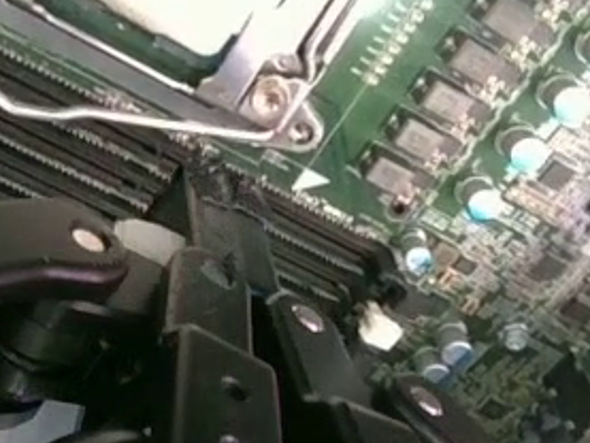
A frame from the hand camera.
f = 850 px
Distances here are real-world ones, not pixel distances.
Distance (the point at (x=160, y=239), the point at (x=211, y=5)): 6.5 centimetres.
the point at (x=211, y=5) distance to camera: 17.6 centimetres.
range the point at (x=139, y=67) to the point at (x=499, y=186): 9.0 centimetres.
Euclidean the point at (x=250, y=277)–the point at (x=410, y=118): 7.9 centimetres.
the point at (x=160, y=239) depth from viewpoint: 13.1 centimetres.
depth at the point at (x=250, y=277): 13.0 centimetres.
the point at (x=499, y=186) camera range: 21.3 centimetres.
